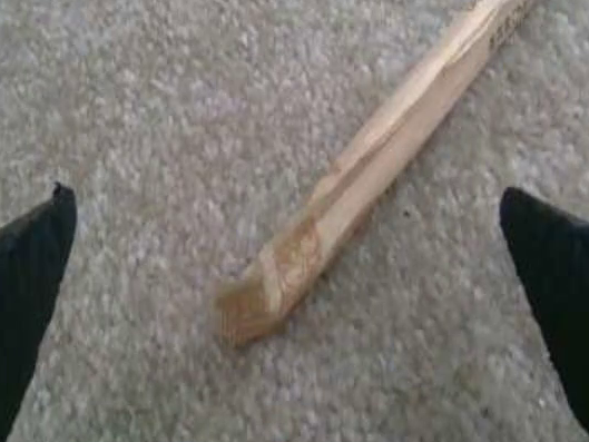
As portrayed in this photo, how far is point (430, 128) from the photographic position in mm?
158

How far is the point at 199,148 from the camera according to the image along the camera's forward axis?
0.557ft

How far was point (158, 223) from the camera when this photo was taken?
158 mm

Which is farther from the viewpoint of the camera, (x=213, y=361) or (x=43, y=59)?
(x=43, y=59)

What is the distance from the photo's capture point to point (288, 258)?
13.0 cm

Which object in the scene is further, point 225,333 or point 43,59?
point 43,59

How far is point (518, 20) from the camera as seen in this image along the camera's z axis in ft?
0.596

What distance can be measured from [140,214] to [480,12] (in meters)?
0.112

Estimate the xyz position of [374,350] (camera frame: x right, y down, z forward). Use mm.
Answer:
(20, 24, 138)

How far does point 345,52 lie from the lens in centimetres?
18.8

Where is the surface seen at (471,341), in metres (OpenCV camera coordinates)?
(0.044, 0.022, 0.139)

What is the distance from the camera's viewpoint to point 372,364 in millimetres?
137

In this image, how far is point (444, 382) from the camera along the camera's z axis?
135mm

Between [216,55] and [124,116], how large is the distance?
3.6cm

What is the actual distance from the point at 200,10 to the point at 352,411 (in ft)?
0.413

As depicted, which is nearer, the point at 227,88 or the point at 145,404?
the point at 145,404

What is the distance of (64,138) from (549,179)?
15.0 centimetres

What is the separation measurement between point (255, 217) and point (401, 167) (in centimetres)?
4.2

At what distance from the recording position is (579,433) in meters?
0.128

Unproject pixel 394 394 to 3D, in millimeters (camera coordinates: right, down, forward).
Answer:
(24, 31, 133)

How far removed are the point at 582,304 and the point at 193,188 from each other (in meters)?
0.105
